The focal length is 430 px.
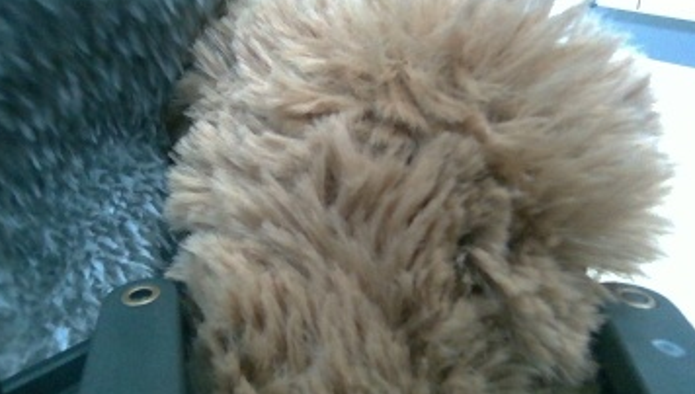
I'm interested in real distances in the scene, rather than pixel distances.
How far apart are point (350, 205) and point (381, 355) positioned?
2.4 centimetres

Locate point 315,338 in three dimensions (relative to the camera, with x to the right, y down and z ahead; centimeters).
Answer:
(-0.5, 2.2, 6.7)

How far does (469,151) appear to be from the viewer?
0.066m

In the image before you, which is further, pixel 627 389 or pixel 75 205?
pixel 75 205

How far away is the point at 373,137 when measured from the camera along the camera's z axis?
69 mm

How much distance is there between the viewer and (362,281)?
0.222 feet

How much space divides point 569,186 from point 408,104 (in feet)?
0.089

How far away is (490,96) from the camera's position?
0.068m

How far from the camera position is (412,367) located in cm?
6.6

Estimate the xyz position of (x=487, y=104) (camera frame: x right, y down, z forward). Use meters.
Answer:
(0.022, -0.015, 0.068)

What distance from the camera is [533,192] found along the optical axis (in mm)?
66

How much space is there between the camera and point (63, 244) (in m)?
0.100

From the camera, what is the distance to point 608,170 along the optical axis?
0.216 feet

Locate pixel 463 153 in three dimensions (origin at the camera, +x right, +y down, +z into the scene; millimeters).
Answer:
(18, -7, 66)

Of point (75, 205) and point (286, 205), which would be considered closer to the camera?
point (286, 205)

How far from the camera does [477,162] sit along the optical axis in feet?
0.218

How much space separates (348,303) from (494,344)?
0.077 feet

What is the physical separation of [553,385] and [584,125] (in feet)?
0.131

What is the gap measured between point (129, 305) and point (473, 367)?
0.057 m

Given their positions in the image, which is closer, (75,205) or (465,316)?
(465,316)
